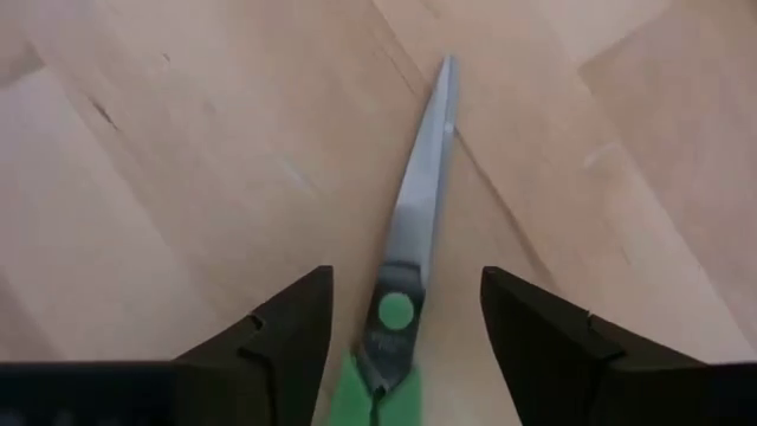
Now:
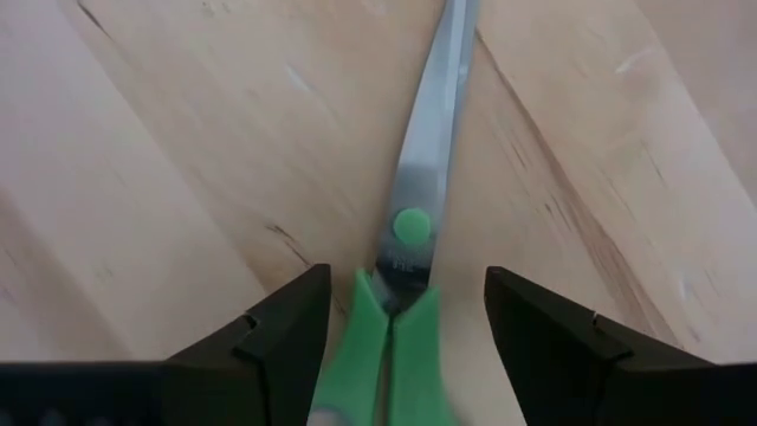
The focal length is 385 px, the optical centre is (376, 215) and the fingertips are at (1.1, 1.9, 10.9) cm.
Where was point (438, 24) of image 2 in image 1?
[422, 116]
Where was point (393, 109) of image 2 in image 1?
[379, 199]
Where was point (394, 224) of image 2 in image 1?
[379, 308]
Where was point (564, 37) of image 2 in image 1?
[535, 134]
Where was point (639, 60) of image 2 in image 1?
[602, 156]
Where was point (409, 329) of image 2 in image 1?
[392, 409]
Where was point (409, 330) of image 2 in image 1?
[392, 410]
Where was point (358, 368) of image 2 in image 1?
out of view
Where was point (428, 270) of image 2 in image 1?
[411, 350]
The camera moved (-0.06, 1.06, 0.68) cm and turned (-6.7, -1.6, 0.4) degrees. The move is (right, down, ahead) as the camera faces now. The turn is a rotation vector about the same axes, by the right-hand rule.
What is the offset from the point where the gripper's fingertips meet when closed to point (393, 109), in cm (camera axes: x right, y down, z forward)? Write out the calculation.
Same point in image 1: (379, 199)
Lens distortion: small
With the camera's turn undone = (379, 199) rotated by (6.7, 1.6, -0.4) degrees = (390, 153)
Shift in y = 153 - 109 = 44 px
Pixels from centre = 153 - 215 = -62 px
Depth = (focal length * move down - pixels from centre * move ahead) / shift = (385 * 1.06 - (-62) * 0.68) / 44 = (408.1 - (-42.16)) / 44 = 450.26 / 44 = 10.2 cm
Right of the camera = (x - centre x) * depth / focal length = (393 - 376) * 10.2 / 385 = 0.5 cm
Down from the camera = (y - centre y) * depth / focal length = (109 - 215) * 10.2 / 385 = -2.8 cm
From the fingertips = (right, down, depth) - fingertips = (0.5, -2.8, 10.2) - (1.1, 1.9, 10.9) = (-0.6, -4.7, -0.7) cm
Between the fingers? no
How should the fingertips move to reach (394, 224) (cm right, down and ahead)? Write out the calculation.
Same point in image 1: (379, 308)
Lens distortion: small
With the camera's turn undone = (379, 308) rotated by (6.7, 1.6, -0.4) degrees = (390, 261)
Shift in y = 261 - 224 = 37 px
Pixels from centre = 261 - 215 = 46 px
Depth = (focal length * move down - pixels from centre * move ahead) / shift = (385 * 1.06 - 46 * 0.68) / 37 = (408.1 - 31.28) / 37 = 376.82 / 37 = 10.2 cm
Right of the camera = (x - centre x) * depth / focal length = (394 - 376) * 10.2 / 385 = 0.5 cm
Down from the camera = (y - centre y) * depth / focal length = (224 - 215) * 10.2 / 385 = 0.2 cm
From the fingertips = (right, down, depth) - fingertips = (0.5, 0.2, 10.2) - (1.1, 1.9, 10.9) = (-0.6, -1.7, -0.7) cm
Between the fingers? maybe
